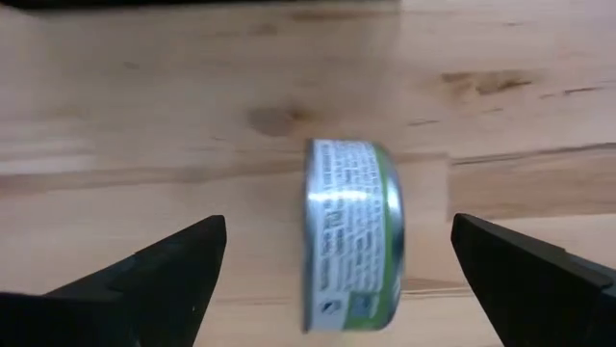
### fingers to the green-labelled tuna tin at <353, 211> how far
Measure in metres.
0.007

